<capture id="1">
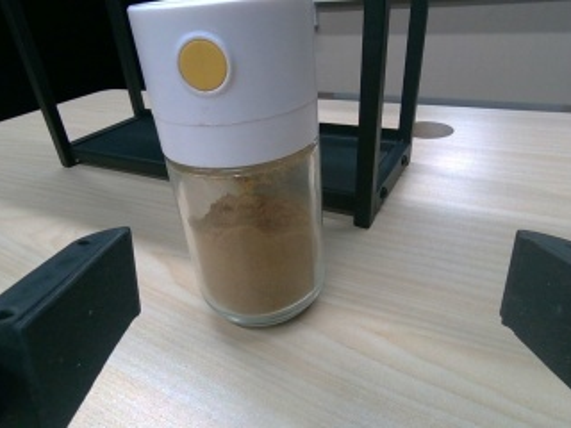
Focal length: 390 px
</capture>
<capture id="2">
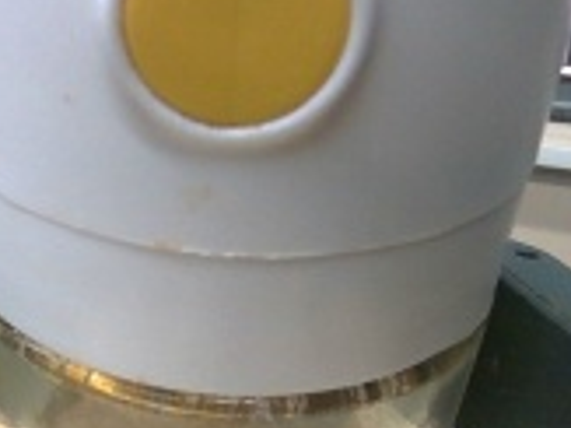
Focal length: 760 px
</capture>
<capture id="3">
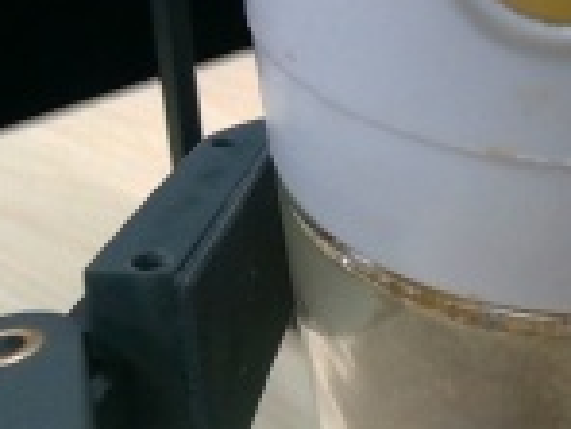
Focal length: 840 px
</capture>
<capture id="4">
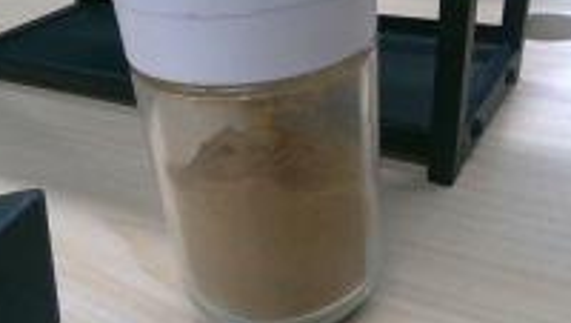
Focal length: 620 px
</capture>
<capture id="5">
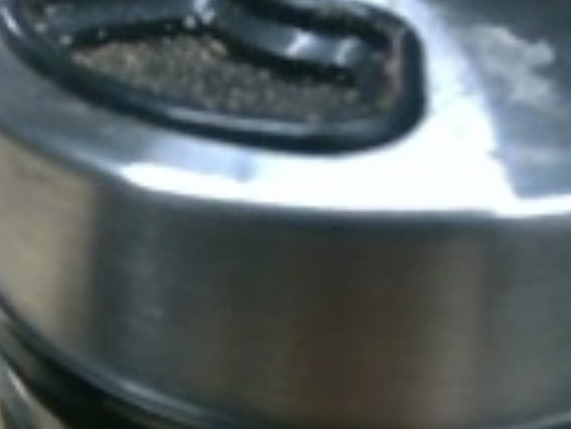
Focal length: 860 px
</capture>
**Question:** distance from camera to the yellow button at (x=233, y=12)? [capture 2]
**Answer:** The yellow button at (x=233, y=12) sits about 5.0 centimetres away.

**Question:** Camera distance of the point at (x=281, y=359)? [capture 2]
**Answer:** Around 6.3 centimetres.

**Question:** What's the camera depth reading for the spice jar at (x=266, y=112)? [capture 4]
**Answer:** 11.0 centimetres.

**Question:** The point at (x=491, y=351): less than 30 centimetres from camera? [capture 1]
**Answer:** yes

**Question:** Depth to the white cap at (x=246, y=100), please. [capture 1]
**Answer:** I'd say 9.9 centimetres.

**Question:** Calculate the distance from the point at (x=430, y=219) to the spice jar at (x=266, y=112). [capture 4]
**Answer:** It comes to 8.6 centimetres.

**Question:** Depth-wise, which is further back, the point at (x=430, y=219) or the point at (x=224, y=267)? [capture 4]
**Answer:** That would be the point at (x=430, y=219).

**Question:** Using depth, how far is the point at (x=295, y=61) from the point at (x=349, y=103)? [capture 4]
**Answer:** approx 1.6 centimetres

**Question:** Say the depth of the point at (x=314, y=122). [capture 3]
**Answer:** I'd say 6.7 centimetres.

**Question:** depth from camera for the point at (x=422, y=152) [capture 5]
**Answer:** About 5.1 centimetres from the camera.

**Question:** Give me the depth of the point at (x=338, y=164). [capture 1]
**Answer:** It's 22.9 centimetres away.

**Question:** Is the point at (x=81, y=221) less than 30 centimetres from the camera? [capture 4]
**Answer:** yes

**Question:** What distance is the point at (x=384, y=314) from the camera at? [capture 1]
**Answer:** 14.5 centimetres, roughly.

